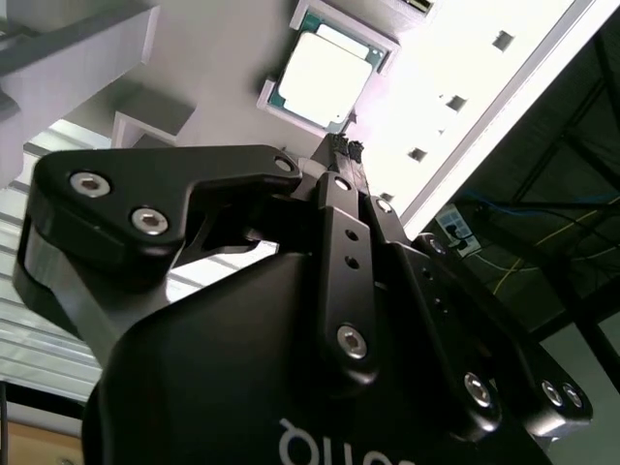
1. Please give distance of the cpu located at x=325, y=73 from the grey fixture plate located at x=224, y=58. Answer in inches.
It's about 2.4 in.
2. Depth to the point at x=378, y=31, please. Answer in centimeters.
20.5 cm.
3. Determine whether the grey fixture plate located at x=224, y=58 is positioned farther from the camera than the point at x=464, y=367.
Yes
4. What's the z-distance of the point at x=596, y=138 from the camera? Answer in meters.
It's about 1.074 m away.
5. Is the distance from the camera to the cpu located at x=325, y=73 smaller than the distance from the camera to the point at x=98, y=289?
No
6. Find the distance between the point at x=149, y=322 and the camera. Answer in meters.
I'd say 0.063 m.
